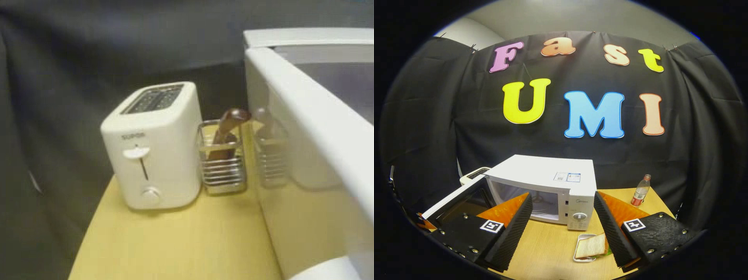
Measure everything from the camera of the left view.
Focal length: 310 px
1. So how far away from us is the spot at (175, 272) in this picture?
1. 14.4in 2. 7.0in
1
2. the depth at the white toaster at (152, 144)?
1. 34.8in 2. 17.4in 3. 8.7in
2
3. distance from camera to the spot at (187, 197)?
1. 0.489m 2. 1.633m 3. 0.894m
1
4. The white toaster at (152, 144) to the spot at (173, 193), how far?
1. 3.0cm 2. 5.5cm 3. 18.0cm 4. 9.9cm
4
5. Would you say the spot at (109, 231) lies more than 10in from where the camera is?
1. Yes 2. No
1
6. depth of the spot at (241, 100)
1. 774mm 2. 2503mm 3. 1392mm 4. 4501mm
1
